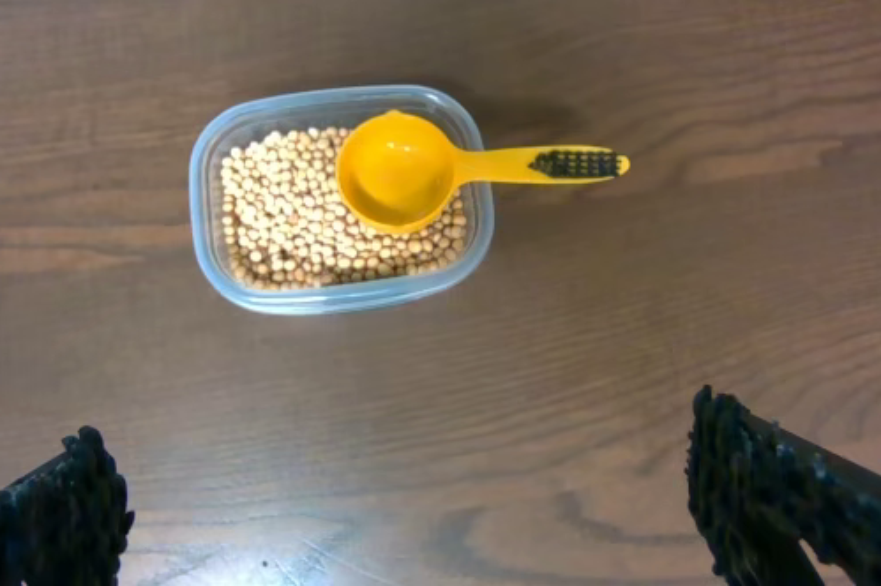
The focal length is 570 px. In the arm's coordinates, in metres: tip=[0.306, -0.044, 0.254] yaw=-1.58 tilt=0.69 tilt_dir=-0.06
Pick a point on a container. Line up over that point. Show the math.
Container: at (202, 198)
Where the gripper would land: (366, 433)
Error right in the image ≈ -0.091 m
Error up in the image ≈ 0.121 m
Image right, in the arm's axes = (cos(yaw), sin(yaw)) = (cos(-1.58), sin(-1.58)) = (-0.009, -1.000)
Image up, in the arm's axes = (-sin(yaw), cos(yaw)) = (1.000, -0.009)
Move = error right · image right + error up · image up = -0.091 · (-0.009, -1.000) + 0.121 · (1.000, -0.009) = (0.122, 0.090) m
Target = tip + move = (0.306, -0.044) + (0.122, 0.090) = (0.428, 0.046) m
Distance to move = √(0.122² + 0.090²) = 0.152 m
Already lined up (within 0.02 m)? 0.152 ≥ 0.02, so no
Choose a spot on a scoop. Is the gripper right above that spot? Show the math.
Scoop: at (394, 173)
Where the gripper would land: (366, 433)
Error right in the image ≈ 0.013 m
Error up in the image ≈ 0.141 m
Image right, in the arm's axes = (cos(yaw), sin(yaw)) = (cos(-1.58), sin(-1.58)) = (-0.009, -1.000)
Image up, in the arm's axes = (-sin(yaw), cos(yaw)) = (1.000, -0.009)
Move = error right · image right + error up · image up = 0.013 · (-0.009, -1.000) + 0.141 · (1.000, -0.009) = (0.141, -0.014) m
Target = tip + move = (0.306, -0.044) + (0.141, -0.014) = (0.447, -0.058) m
Distance to move = √(0.141² + (-0.014)²) = 0.142 m
Lined up (within 0.02 m)? 0.142 ≥ 0.02, so no
